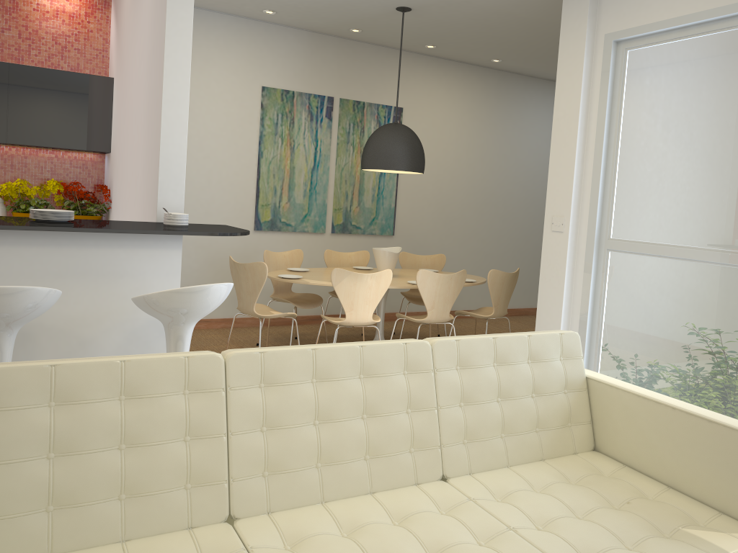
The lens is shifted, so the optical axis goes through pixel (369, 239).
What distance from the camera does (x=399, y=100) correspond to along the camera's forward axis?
7.45m

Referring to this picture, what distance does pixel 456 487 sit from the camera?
87.8 inches

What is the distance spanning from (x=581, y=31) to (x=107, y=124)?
3990mm

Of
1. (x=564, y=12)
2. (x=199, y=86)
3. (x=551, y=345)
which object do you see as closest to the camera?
(x=551, y=345)

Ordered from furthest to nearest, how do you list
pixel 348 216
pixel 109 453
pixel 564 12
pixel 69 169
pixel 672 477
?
pixel 348 216
pixel 69 169
pixel 564 12
pixel 672 477
pixel 109 453

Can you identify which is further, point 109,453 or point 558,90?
point 558,90

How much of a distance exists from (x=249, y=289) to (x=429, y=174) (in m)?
3.40

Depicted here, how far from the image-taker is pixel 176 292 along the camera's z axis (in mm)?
2736

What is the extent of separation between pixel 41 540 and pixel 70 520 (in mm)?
77

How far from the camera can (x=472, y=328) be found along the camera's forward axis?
24.7 feet

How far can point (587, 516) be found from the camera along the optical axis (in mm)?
2127

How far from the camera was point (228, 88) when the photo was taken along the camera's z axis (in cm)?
646

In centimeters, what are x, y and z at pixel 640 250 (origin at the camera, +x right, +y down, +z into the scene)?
(181, 8, 427)

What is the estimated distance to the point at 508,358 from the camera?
8.34 ft

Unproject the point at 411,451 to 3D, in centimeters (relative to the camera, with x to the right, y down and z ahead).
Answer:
(15, 75, 225)

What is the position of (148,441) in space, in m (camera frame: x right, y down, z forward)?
(-0.63, 0.58, 1.83)

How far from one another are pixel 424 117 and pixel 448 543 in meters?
6.24

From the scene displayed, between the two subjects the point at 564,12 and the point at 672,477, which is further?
the point at 564,12

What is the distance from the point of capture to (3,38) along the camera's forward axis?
5.48 meters

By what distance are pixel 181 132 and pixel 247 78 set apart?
2881 mm

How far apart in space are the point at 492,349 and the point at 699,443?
0.79 metres

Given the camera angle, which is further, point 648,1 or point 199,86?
point 199,86

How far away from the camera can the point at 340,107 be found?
23.2 feet
